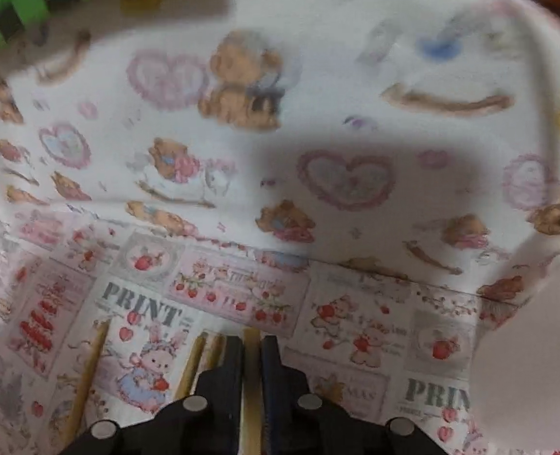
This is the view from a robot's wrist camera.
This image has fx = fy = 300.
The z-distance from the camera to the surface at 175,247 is 17 cm.
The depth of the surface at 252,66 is 8 cm.
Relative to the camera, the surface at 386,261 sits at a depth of 15 cm.
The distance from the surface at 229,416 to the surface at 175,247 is 12 cm.
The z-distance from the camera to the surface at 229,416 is 7 cm.
